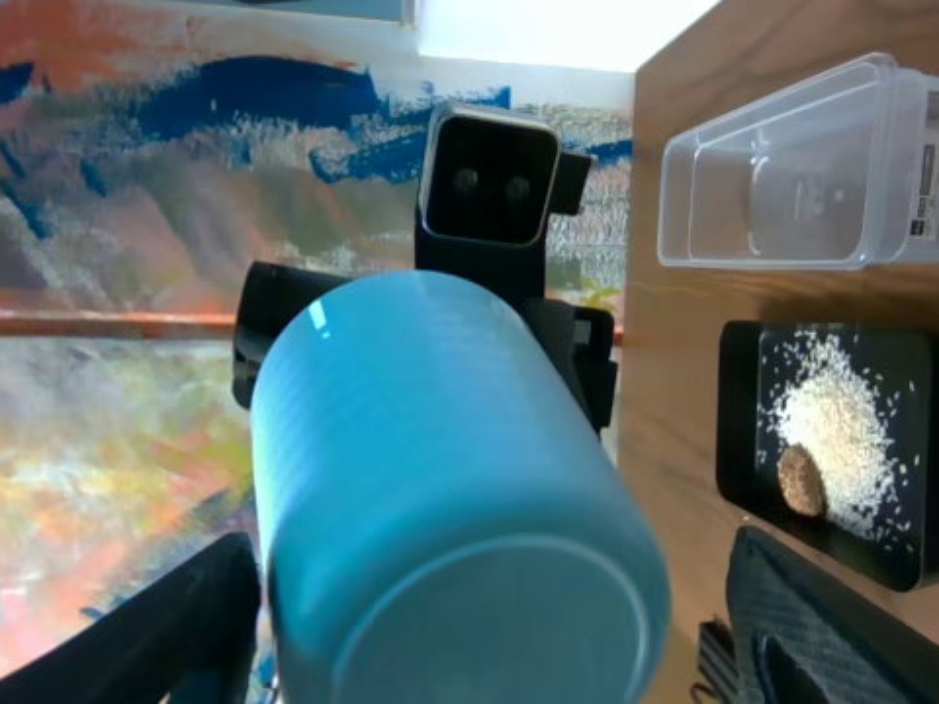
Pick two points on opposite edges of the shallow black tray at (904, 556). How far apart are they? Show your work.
Real size: about 19.5 cm
Edges: (842, 561), (852, 325)
Size in the image = sqrt((852 - 842)^2 + (561 - 325)^2) = 236 px
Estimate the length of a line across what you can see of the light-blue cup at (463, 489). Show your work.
Real size: about 5.8 cm
Edges: (256, 502), (621, 480)
Size in the image = sqrt((621 - 256)^2 + (502 - 480)^2) = 366 px
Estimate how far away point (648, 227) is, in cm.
95.8
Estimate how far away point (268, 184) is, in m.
0.959
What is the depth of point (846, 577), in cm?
53.6
